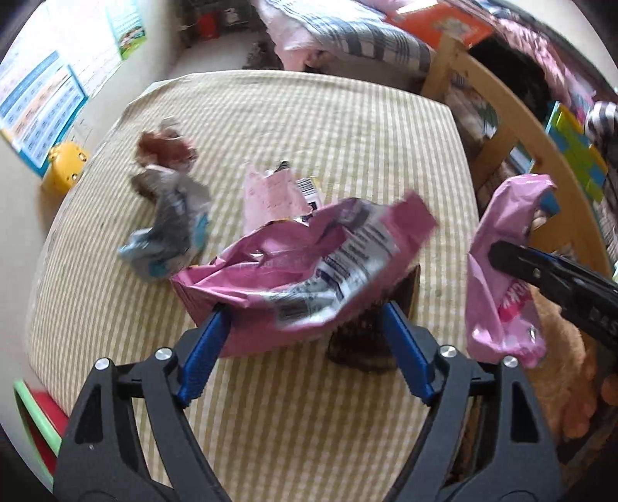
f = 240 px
What gripper opening do I need for the pale pink packet at (292, 279) in inches? 2.4 inches
Can you tell how far the pale pink packet at (292, 279) is from the camera in inches? 4.7 inches
